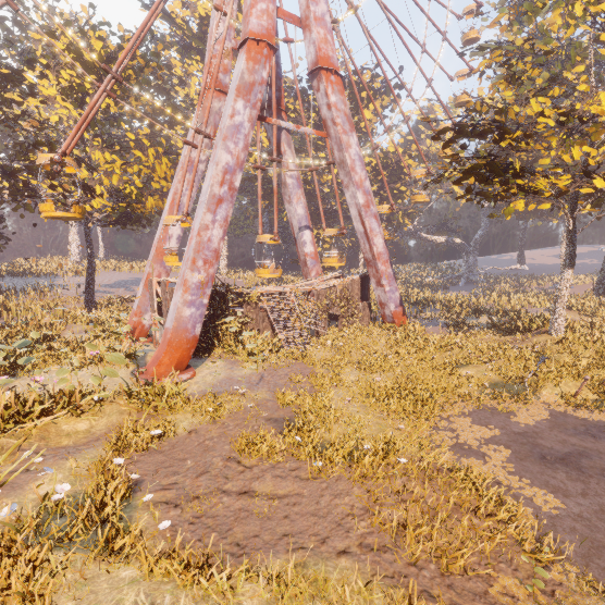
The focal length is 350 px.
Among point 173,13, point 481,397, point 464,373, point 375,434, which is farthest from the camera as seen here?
point 173,13

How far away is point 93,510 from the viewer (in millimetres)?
5977

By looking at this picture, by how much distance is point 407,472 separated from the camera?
7.56m

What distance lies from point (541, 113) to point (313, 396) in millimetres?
13130

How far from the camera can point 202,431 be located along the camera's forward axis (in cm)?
981

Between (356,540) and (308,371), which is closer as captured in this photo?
(356,540)

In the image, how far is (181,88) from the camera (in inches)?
1982

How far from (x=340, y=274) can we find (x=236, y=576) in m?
23.5

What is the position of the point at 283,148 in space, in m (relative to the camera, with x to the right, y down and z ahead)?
(-1.30, -10.92, 25.43)

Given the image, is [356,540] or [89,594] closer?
[89,594]

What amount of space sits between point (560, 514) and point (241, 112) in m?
18.4

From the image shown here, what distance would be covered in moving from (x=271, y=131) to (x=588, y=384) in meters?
23.6

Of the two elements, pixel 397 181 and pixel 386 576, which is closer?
pixel 386 576

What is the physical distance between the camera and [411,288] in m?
51.6

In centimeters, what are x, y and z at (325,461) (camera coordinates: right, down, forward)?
(54, 359, 764)

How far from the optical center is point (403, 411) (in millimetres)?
11904

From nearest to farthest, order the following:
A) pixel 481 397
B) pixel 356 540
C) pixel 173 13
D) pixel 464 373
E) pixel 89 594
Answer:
pixel 89 594 → pixel 356 540 → pixel 481 397 → pixel 464 373 → pixel 173 13

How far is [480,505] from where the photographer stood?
21.7 feet

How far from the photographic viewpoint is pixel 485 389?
13.6 metres

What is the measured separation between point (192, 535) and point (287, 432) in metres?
3.88

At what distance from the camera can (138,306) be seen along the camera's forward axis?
21.8m

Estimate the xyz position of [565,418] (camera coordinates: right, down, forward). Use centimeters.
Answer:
(898, 397, 1140)

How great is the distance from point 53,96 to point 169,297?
56.6 ft
